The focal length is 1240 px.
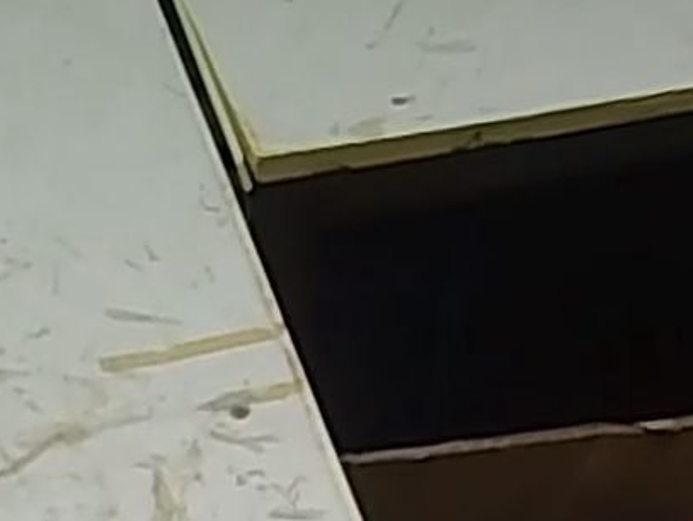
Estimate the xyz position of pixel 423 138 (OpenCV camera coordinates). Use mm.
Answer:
(43, -67, 682)

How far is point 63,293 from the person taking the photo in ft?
1.902

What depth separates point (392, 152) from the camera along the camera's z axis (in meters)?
0.680

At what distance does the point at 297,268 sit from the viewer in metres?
0.782

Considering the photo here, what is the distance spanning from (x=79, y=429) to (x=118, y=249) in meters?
0.114

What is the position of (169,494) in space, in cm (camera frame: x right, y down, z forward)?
(-6.8, 9.0, 48.2)

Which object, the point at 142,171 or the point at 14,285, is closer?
the point at 14,285

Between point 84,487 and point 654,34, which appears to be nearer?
point 84,487

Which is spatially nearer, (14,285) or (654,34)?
(14,285)

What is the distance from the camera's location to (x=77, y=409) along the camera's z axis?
0.522 meters

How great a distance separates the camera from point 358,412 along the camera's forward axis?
930mm

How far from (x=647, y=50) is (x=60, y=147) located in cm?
50.6

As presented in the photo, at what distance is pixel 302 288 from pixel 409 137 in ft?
0.541

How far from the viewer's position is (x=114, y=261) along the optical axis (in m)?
0.594

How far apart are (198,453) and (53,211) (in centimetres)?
18.6

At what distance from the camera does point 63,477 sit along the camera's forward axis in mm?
492

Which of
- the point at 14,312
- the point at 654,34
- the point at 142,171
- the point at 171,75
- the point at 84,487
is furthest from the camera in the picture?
the point at 654,34

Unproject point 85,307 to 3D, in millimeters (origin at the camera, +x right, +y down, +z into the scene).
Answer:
(-118, 21, 569)

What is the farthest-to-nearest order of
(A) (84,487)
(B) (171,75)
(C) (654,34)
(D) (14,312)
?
(C) (654,34) > (B) (171,75) > (D) (14,312) > (A) (84,487)

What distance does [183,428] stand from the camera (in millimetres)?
510

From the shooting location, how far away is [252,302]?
572 millimetres

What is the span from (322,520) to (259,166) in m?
0.247

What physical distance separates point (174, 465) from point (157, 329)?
0.085 metres
